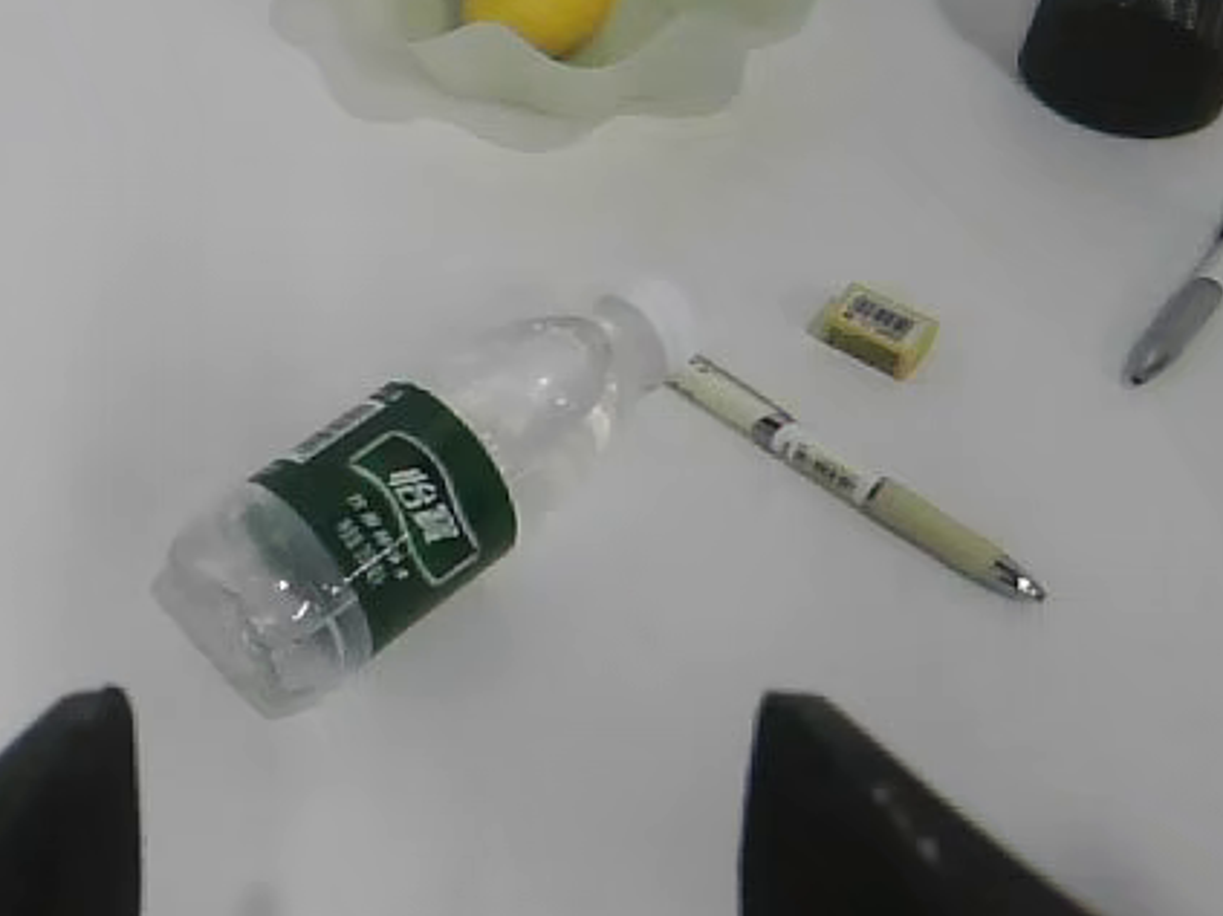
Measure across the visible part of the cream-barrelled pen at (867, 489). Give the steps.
True span ≈ 12.6 cm
Opposite edges: (681, 370), (1039, 600)
Span in pixels = √((1039 − 681)² + (600 − 370)²) = 426 px
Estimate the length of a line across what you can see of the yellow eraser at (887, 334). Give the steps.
True span ≈ 3.5 cm
Opposite edges: (827, 304), (925, 353)
Span in pixels = √((925 − 827)² + (353 − 304)²) = 110 px
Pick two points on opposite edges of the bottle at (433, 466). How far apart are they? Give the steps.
True span ≈ 5.5 cm
Opposite edges: (378, 392), (499, 554)
Span in pixels = √((499 − 378)² + (554 − 392)²) = 202 px
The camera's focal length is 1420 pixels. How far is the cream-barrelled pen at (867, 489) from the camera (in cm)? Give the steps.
Depth = focal length × true span ÷ span in pixels = 1420 × 12.6 ÷ 426 = 42.0 cm
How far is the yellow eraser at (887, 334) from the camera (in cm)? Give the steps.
Depth = focal length × true span ÷ span in pixels = 1420 × 3.5 ÷ 110 = 45.2 cm
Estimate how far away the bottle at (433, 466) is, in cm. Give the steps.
Depth = focal length × true span ÷ span in pixels = 1420 × 5.5 ÷ 202 = 38.7 cm
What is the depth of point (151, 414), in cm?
46.0
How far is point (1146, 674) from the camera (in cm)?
39.6
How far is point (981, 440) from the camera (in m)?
0.451
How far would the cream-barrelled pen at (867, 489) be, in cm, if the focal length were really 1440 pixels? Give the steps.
Depth = focal length × true span ÷ span in pixels = 1440 × 12.6 ÷ 426 = 42.6 cm
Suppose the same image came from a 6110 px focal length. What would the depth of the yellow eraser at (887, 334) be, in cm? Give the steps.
Depth = focal length × true span ÷ span in pixels = 6110 × 3.5 ÷ 110 = 194.4 cm
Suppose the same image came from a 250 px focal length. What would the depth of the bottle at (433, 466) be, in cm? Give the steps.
Depth = focal length × true span ÷ span in pixels = 250 × 5.5 ÷ 202 = 6.8 cm
